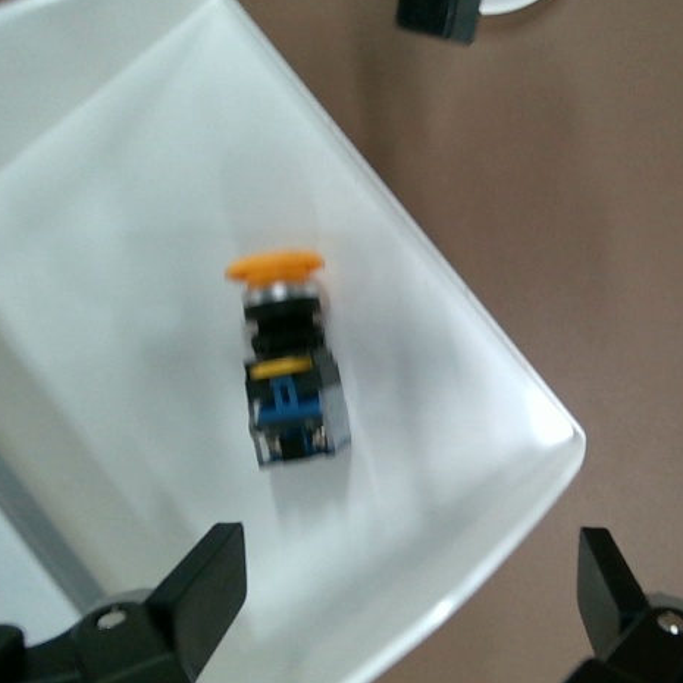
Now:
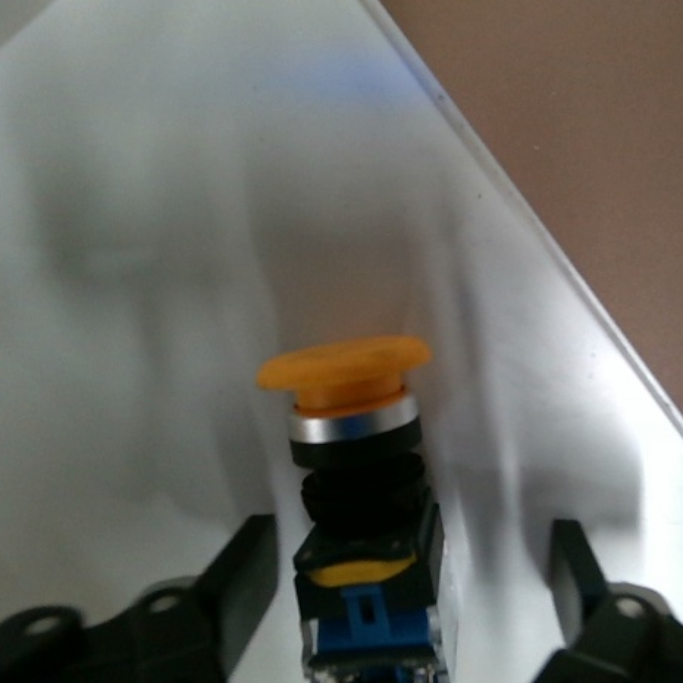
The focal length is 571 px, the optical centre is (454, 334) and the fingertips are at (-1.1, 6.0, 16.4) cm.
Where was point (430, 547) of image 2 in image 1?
[322, 364]
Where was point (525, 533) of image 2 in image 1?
[391, 389]
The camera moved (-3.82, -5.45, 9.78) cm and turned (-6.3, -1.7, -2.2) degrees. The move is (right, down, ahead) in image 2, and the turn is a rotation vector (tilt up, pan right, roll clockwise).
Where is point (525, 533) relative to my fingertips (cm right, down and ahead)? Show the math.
Match in image 1: (391, 389)
Lens distortion: small
Corrected for the turn = (391, 389) rotated by (6.3, 1.7, 2.2) degrees = (407, 324)
Shift in y = 324 - 533 = -209 px
Pixels from centre = 324 - 334 = -10 px
Depth = (focal length * move down - pixels from centre * move ahead) / shift = (571 * (-5.45) - (-10) * 9.78) / (-209) = (-3111.95 - (-97.8)) / (-209) = -3014.15 / (-209) = 14.4 cm
Right of the camera = (x - centre x) * depth / focal length = (525 - 454) * 14.4 / 571 = 1.8 cm
Down from the camera = (y - centre y) * depth / focal length = (533 - 334) * 14.4 / 571 = 5.0 cm
Offset = (right, down, depth) - fingertips = (1.8, 5.0, 14.4) - (-1.1, 6.0, 16.4) = (2.9, -1.0, -2.0) cm
Between the fingers? maybe
